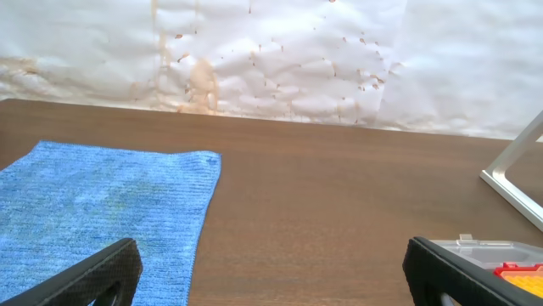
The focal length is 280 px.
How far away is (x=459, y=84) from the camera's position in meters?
0.599

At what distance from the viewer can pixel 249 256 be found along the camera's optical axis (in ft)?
0.982

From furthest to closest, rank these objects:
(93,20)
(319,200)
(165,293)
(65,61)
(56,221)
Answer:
(65,61)
(93,20)
(319,200)
(56,221)
(165,293)

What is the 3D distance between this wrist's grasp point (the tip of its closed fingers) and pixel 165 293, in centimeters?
20.3

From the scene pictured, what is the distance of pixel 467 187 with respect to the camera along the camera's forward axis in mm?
459

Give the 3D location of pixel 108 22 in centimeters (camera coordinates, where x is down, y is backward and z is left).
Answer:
(-25.7, -53.2, 30.8)

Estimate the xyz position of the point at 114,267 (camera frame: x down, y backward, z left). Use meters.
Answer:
(0.035, -0.085, 0.047)

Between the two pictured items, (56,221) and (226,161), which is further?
(226,161)

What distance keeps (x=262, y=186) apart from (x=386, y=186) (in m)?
0.200

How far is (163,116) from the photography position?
1.933 feet

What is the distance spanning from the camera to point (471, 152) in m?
0.574

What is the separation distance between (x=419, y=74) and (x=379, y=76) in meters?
0.086

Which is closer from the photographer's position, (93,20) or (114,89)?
(93,20)

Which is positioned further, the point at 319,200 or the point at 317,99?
the point at 317,99

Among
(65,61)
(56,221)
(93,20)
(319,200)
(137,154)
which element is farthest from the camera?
(65,61)

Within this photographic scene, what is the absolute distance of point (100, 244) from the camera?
0.292 meters

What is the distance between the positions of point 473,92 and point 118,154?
734 mm

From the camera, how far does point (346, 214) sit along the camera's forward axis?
0.373 meters

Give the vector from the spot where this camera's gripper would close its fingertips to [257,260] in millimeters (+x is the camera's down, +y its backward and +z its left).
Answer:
(79, -199, 10)

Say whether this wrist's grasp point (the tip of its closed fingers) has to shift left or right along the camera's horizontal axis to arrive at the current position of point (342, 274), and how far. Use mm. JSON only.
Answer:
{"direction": "right", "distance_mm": 80}

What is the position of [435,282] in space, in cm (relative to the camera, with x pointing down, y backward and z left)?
(3.5, -7.5, -4.6)

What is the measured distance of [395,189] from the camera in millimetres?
435

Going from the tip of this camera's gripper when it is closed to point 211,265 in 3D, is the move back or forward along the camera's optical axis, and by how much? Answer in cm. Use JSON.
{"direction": "forward", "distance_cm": 18.9}

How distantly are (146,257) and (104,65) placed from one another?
46.1 centimetres

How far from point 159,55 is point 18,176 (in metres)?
0.323

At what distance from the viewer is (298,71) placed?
1.907 feet

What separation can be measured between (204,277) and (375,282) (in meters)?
0.177
